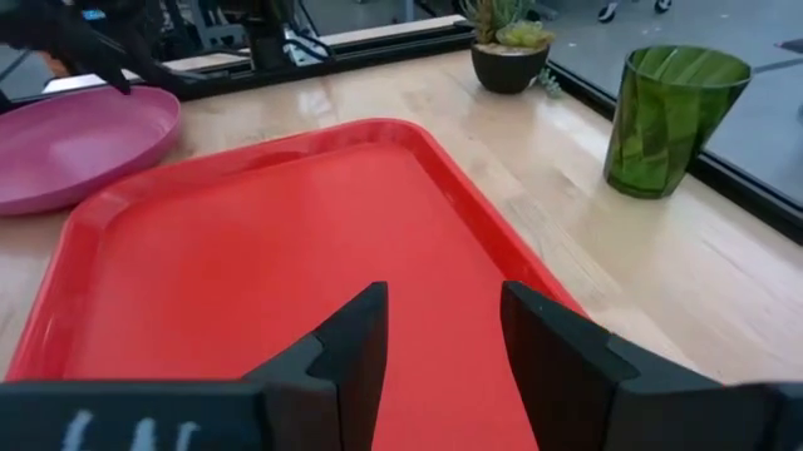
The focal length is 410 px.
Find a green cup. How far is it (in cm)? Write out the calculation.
Location: (661, 145)
Edge pixels: (621, 84), (705, 142)
Apparent size = √((705 - 621)² + (142 - 84)²) = 102 px
Real size ≈ 8.2 cm
Distance from the camera = focal length · real size / apparent size = 410 · 8.2 / 102 = 33.0 cm
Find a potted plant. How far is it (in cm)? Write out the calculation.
Location: (515, 39)
Edge pixels: (471, 50), (550, 42)
Apparent size = √((550 - 471)² + (50 - 42)²) = 79 px
Real size ≈ 9.7 cm
Distance from the camera = focal length · real size / apparent size = 410 · 9.7 / 79 = 50.3 cm
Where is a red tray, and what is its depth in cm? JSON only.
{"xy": [216, 252], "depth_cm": 35.0}
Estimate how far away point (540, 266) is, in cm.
29.2
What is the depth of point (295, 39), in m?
0.640
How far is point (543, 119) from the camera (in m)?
0.494
